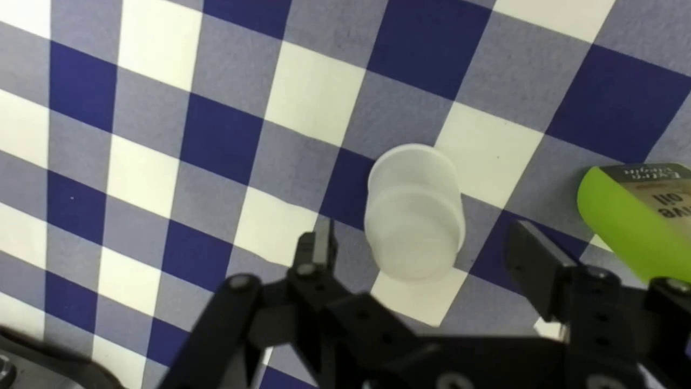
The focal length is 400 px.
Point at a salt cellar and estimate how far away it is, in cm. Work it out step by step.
Position in the image: (414, 216)
Endpoints: (364, 213), (463, 213)
Size in the image = 463 − 364 = 99 px
Actual size ≈ 3.7 cm
Distance from the camera = focal length × actual size ÷ size in the image = 400 × 3.7 ÷ 99 = 14.9 cm
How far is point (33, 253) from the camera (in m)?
0.282
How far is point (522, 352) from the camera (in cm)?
9.1
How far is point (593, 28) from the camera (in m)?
0.161
